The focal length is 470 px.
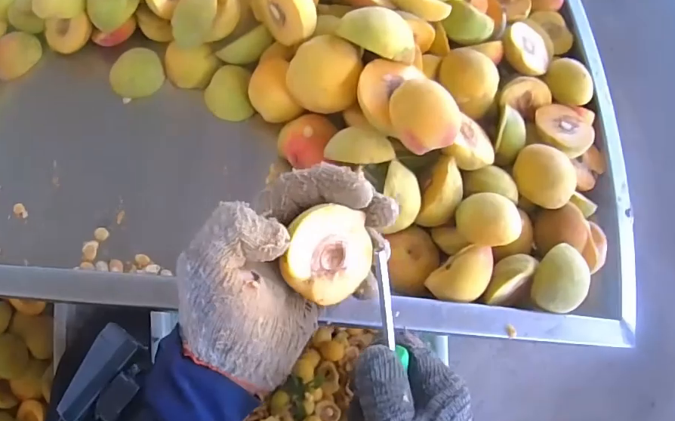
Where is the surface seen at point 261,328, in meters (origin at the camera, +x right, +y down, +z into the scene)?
(-0.043, 0.067, 0.256)

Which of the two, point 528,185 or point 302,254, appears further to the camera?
point 528,185

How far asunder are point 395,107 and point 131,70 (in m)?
0.26

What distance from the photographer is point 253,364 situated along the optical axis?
25.5 cm

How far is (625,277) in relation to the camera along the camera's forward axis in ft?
1.40

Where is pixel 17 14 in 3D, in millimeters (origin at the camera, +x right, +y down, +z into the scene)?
(-337, -250, 405)

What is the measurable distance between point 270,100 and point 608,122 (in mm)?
390

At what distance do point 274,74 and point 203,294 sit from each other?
0.25 m

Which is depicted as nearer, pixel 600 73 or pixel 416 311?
pixel 416 311

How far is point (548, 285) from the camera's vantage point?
381 millimetres

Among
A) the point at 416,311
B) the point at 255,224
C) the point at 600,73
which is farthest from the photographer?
the point at 600,73

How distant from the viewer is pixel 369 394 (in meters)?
0.25

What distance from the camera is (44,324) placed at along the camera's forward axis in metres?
0.51

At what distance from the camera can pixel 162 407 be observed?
0.787 ft

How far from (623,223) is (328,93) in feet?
1.11

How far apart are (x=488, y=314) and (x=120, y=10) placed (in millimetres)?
456

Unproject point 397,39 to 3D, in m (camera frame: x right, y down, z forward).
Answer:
(0.054, -0.142, 0.366)

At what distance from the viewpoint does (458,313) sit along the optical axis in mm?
377

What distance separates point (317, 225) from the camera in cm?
27.0

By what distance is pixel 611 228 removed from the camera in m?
0.44

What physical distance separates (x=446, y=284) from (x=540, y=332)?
0.339 feet

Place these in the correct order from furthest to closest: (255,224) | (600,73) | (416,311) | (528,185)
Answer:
(600,73) → (528,185) → (416,311) → (255,224)
